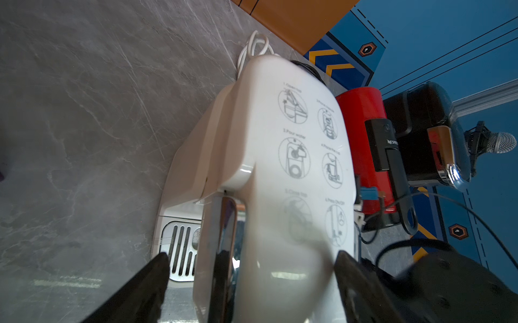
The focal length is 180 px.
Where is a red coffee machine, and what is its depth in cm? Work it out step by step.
Position in the image: (373, 143)
Edges: (362, 87), (389, 226)
Size in pixels = sqrt((389 - 362)**2 + (226 - 87)**2) = 142 px
Real size ~ 19.8 cm
Depth = focal length * real size / size in pixels = 180 * 19.8 / 142 = 25.1 cm
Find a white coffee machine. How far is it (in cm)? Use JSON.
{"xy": [254, 229], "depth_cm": 8.7}
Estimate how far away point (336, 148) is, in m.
0.13
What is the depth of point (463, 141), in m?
0.33
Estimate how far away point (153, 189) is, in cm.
27.0
